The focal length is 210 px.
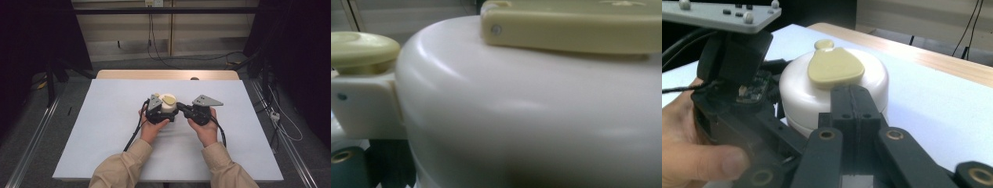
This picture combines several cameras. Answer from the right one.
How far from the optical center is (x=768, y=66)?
191 millimetres

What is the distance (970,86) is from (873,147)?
0.289 meters

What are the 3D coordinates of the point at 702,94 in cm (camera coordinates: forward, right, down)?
(13.8, -8.3, 0.1)

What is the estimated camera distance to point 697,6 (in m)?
0.118

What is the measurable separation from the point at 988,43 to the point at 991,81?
1092 millimetres

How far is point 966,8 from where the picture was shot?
113.2 cm

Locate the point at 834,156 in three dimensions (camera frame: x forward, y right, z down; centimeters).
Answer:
(6.0, 0.2, 1.8)

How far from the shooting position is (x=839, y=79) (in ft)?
0.324

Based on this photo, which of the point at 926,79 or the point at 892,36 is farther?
the point at 892,36

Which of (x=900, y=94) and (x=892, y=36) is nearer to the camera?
(x=900, y=94)

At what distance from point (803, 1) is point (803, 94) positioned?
0.947 m

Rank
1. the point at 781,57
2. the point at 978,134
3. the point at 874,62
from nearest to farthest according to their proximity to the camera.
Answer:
the point at 874,62 → the point at 978,134 → the point at 781,57

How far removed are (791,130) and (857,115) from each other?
0.063m

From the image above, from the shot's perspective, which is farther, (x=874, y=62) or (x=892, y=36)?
(x=892, y=36)

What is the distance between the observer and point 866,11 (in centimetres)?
157.5

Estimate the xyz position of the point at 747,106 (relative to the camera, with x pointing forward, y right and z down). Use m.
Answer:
(0.135, -0.051, 0.008)

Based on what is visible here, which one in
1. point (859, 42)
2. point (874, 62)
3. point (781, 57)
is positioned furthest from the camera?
point (859, 42)

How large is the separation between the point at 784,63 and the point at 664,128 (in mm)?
105

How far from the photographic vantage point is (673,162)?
0.406 ft

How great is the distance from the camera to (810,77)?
104 millimetres

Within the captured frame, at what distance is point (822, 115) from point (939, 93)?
10.11 inches

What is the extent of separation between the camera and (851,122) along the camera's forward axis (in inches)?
3.02

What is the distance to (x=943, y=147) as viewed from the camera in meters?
0.220
